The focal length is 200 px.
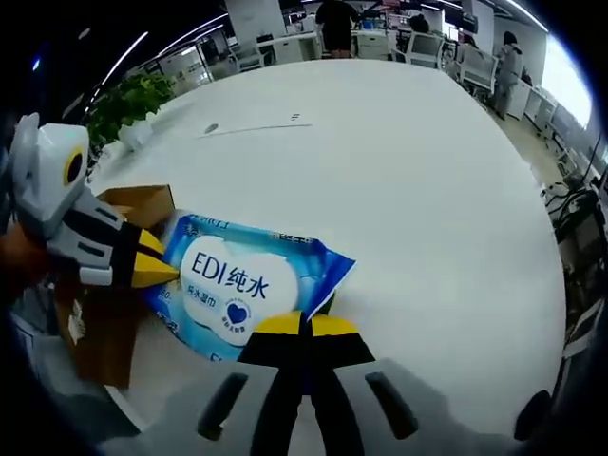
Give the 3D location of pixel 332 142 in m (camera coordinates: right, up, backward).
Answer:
(0.042, 0.122, -0.277)

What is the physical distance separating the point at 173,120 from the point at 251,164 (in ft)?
1.98

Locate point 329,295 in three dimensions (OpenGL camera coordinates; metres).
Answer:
(0.014, -0.041, -0.110)

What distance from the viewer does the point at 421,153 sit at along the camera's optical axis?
23.8 cm

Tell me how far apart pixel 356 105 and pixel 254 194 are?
0.890 feet

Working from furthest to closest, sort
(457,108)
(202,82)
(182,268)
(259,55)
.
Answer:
1. (202,82)
2. (259,55)
3. (457,108)
4. (182,268)

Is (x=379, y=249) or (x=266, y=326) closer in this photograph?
(x=266, y=326)

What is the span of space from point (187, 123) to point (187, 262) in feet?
1.77

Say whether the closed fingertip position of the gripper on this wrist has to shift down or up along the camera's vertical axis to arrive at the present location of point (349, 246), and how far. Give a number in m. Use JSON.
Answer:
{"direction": "up", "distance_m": 0.035}

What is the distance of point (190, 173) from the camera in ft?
1.02

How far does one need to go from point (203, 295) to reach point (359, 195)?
0.604 ft

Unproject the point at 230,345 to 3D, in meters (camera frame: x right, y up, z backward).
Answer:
(-0.052, -0.084, -0.114)

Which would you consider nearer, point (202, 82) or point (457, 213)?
point (457, 213)

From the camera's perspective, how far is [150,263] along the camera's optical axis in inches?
5.09

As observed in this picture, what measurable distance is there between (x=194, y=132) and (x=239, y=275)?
46.3 cm

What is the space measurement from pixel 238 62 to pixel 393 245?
11.673ft

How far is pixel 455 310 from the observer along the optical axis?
0.13 meters

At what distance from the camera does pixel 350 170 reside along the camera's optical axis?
9.43 inches

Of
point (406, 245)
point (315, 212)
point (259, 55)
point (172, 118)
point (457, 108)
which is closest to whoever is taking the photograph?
point (406, 245)

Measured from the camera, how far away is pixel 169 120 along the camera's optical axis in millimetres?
597

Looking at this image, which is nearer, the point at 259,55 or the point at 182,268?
the point at 182,268

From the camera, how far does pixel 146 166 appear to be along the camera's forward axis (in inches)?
15.66

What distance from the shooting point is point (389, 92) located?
0.36 m

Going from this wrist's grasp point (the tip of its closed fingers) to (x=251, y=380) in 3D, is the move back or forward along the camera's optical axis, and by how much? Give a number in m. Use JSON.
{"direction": "back", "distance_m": 0.078}

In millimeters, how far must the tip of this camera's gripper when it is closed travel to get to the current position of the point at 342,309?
39

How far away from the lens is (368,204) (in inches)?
8.17

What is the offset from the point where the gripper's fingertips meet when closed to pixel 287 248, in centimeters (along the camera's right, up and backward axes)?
(-2.3, 3.9, -0.8)
